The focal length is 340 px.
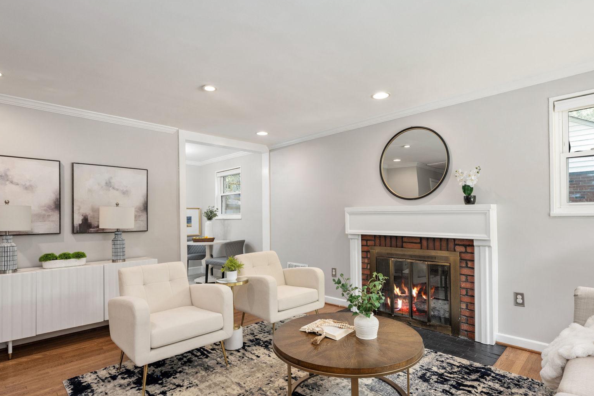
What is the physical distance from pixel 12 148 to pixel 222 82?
2221 mm

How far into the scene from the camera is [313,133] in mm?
4795

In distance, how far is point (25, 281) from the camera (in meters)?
3.11

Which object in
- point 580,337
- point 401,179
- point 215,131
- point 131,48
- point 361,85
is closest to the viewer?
point 580,337

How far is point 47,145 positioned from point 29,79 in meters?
0.87

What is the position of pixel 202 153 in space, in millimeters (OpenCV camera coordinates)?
(-1824, -859, 6626)

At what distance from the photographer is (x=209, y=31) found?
2.19m

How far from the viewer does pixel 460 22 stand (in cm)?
208

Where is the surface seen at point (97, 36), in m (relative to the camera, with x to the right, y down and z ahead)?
(-1.28, -1.04, 2.25)

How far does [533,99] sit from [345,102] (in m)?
1.69

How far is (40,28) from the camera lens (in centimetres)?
215

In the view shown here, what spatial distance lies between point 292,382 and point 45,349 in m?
2.53

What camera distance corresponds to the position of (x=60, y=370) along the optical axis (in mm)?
2752

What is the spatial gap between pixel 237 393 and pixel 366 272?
2244 millimetres

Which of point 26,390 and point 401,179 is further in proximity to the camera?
point 401,179

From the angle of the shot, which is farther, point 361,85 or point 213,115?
point 213,115

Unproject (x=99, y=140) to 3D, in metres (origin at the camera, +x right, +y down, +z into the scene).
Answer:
(-2.23, -0.65, 3.91)

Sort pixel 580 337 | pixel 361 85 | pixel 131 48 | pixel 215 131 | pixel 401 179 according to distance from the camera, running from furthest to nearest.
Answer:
pixel 215 131 > pixel 401 179 > pixel 361 85 > pixel 131 48 > pixel 580 337

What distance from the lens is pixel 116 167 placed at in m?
3.98

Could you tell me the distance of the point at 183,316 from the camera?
8.62 ft

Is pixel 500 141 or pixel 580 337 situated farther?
pixel 500 141

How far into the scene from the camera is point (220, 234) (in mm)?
6881

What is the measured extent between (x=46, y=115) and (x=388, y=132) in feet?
12.1
